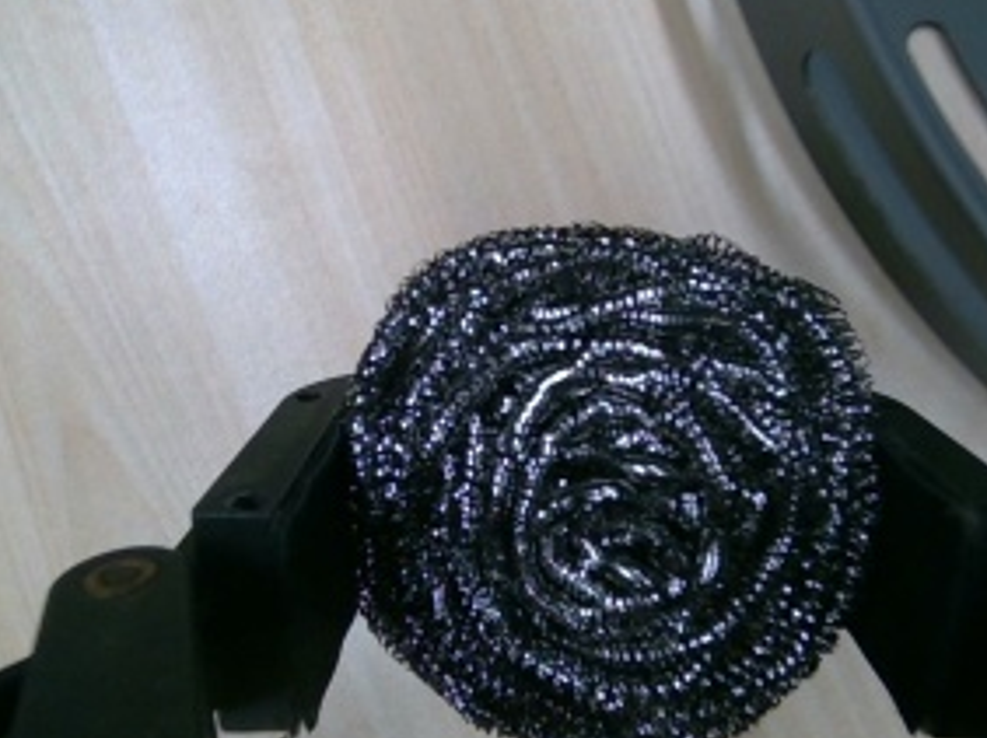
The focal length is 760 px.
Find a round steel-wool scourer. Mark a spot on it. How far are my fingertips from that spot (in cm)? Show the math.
Where the fingertips would meet: pixel (570, 414), depth ≈ 11.2 cm
Round steel-wool scourer: pixel (610, 396), depth ≈ 6.6 cm
Forward = object depth - fingertip depth = 6.6 - 11.2 = -4.6 cm
Right of the fingertips ≈ 0.0 cm
Down from the fingertips ≈ -0.4 cm
Straight-line distance = sqrt(forward^2 + right^2 + down^2) = sqrt((-4.6)^2 + 0.0^2 + (-0.4)^2) = 4.6 cm
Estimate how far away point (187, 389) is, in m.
0.17
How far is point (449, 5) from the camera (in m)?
0.16
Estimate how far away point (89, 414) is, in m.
0.17
